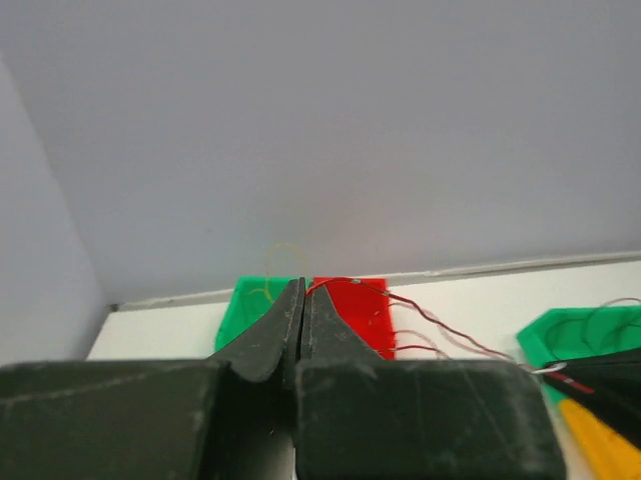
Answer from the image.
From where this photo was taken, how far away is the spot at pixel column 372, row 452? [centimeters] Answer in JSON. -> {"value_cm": 3.0}
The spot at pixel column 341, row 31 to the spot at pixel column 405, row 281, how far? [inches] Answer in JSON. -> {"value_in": 17.6}
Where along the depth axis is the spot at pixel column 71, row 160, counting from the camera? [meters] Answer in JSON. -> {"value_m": 0.588}
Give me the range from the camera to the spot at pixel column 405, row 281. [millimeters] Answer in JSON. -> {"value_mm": 757}
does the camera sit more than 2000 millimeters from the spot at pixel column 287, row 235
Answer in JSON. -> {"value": false}
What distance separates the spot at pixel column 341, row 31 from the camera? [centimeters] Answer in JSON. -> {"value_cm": 53.7}
